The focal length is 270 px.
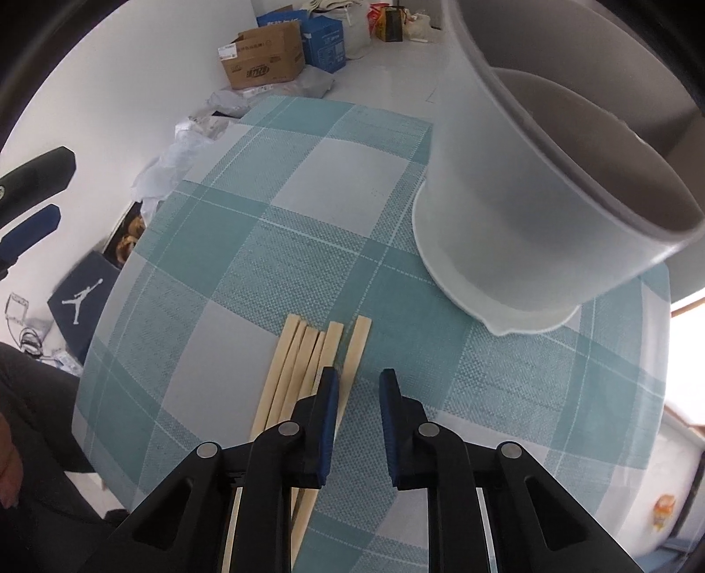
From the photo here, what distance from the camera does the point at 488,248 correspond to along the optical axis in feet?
0.282

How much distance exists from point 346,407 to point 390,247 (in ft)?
0.263

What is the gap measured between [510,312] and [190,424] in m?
0.164

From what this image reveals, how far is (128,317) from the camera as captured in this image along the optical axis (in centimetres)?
12.9

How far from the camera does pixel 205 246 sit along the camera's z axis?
14.2 centimetres

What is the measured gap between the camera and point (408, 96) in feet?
2.669

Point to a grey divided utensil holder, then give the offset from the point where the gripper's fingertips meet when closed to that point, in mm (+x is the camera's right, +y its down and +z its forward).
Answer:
(529,221), offset (47, -60, -66)

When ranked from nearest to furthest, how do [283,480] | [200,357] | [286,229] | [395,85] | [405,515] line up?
[283,480]
[405,515]
[200,357]
[286,229]
[395,85]

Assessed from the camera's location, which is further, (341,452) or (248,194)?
(248,194)

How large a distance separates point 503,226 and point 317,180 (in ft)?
0.391

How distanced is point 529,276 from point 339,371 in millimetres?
88

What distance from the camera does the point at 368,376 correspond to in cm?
11.7

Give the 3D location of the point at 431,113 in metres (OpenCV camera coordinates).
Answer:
(0.251, -0.685, 0.773)

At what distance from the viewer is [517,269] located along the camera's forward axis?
0.266 feet

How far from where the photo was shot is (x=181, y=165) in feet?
1.862

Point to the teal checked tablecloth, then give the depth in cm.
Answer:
(273, 247), 13.9 cm

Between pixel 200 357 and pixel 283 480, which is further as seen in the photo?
pixel 200 357

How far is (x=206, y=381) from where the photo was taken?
11.8 centimetres

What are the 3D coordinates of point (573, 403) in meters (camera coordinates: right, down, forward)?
(0.114, 0.053, 0.105)
